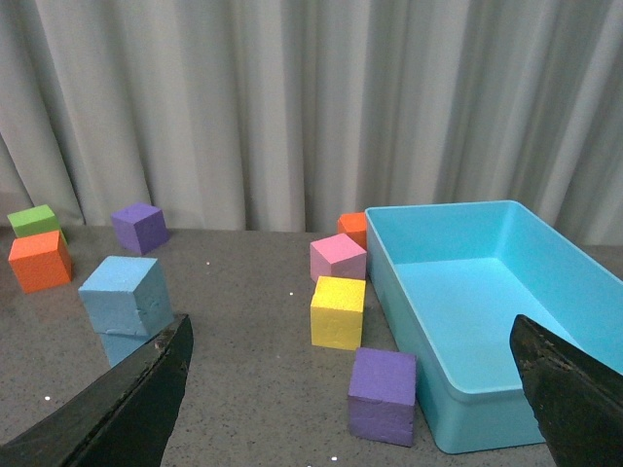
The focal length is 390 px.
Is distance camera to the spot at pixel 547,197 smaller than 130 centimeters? yes
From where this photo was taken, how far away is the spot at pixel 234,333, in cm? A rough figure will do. 49 centimeters
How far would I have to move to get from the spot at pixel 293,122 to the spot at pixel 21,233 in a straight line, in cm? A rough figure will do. 48 centimeters
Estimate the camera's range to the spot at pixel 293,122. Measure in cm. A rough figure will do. 62 centimeters
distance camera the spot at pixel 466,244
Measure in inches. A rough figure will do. 24 inches
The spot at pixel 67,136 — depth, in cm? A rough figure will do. 66 centimeters
